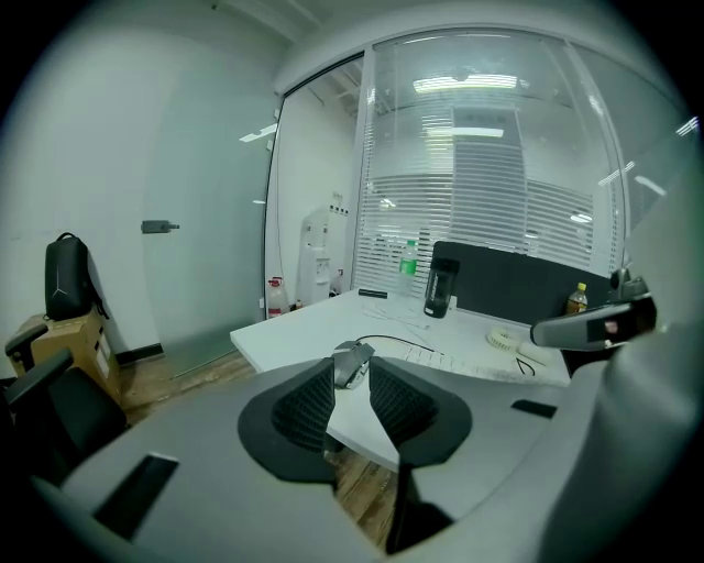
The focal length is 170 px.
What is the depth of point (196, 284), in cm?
87.3
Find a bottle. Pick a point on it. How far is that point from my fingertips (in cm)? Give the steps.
Where the fingertips would meet: at (362, 354), depth ≈ 11.0 cm
Bottle: at (409, 258), depth ≈ 58.4 cm
Forward = object depth - fingertip depth = 58.4 - 11.0 = 47.4 cm
Right of the fingertips ≈ 20.6 cm
Down from the fingertips ≈ -12.5 cm
Total distance = √(forward² + right² + down²) = √(47.4² + 20.6² + (-12.5)²) = 53.2 cm
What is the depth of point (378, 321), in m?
0.45
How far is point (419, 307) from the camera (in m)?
0.58
